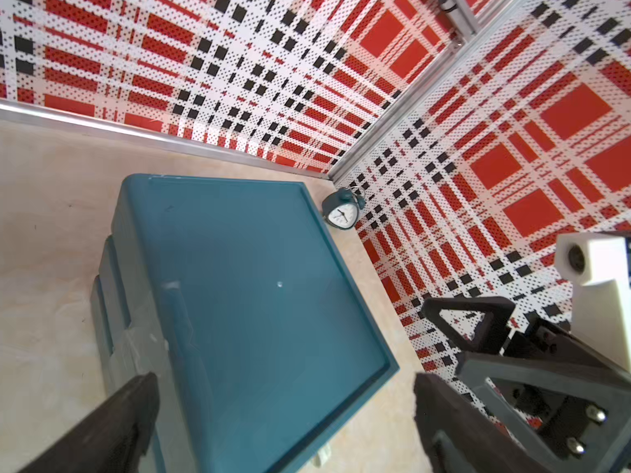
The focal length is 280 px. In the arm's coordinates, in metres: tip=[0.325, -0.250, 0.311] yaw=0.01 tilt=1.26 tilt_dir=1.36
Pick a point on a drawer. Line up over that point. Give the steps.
Drawer: at (247, 287)
Going straight down, the gripper lands at: (198, 424)
Gap right in the picture ≈ 0.021 m
Gap up in the picture ≈ 0.082 m
Picture right, in the arm's axes = (cos(yaw), sin(yaw)) = (cos(0.01), sin(0.01)) = (1.000, 0.010)
Picture up, in the arm's axes = (-sin(yaw), cos(yaw)) = (-0.010, 1.000)
Move = gap right * picture right + gap up * picture up = 0.021 * (1.000, 0.010) + 0.082 * (-0.010, 1.000) = (0.020, 0.082) m
Goal = tip + move = (0.325, -0.250) + (0.020, 0.082) = (0.345, -0.168) m
Length of the move = sqrt(0.020^2 + 0.082^2) = 0.084 m
Lined up to begin with (within 0.02 m)? 0.084 >= 0.02, so no
